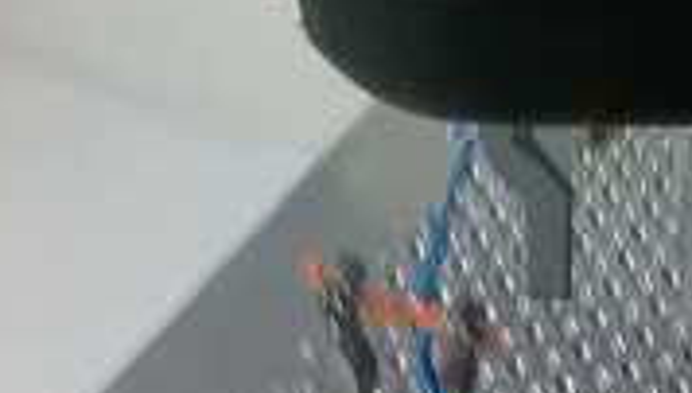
The distance between the lens and the point at (x=5, y=71) is 5.7 ft.
Depth-wise, of the point at (x=678, y=134) and the point at (x=110, y=223), the nearer is the point at (x=678, y=134).
The camera is separated from the point at (x=456, y=332) by 0.7 ft.
Judging by eye, the point at (x=686, y=363) is 1.5 ft from the camera.
The point at (x=5, y=153) has a depth from the camera of 5.2 ft.
Relative to the camera, the point at (x=161, y=40) sits at a depth of 5.2 ft.
